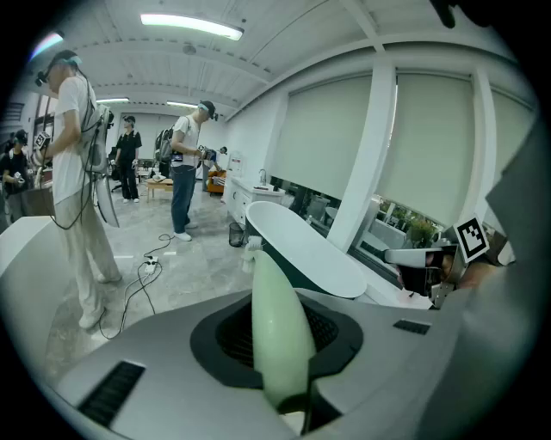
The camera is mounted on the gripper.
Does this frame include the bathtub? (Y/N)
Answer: Y
